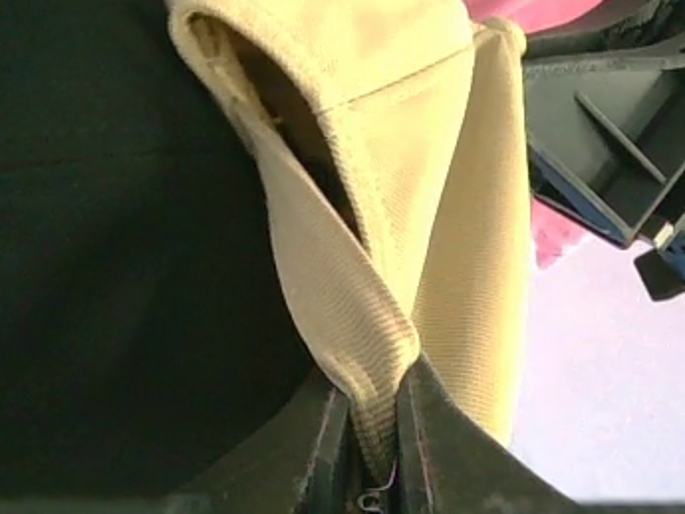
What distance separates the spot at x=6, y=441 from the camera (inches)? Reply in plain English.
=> As far as I can tell, the spot at x=6, y=441 is 5.9 inches from the camera.
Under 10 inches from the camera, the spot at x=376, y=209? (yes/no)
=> Yes
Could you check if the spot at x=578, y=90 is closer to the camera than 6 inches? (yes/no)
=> No
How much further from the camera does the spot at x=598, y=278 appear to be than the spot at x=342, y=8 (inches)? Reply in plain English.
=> Compared with the spot at x=342, y=8, the spot at x=598, y=278 is farther from the lens by 30.6 inches.
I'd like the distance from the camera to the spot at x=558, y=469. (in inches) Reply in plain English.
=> The z-distance from the camera to the spot at x=558, y=469 is 35.8 inches.
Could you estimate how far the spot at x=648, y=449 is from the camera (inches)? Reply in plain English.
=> From the lens, the spot at x=648, y=449 is about 34.0 inches away.
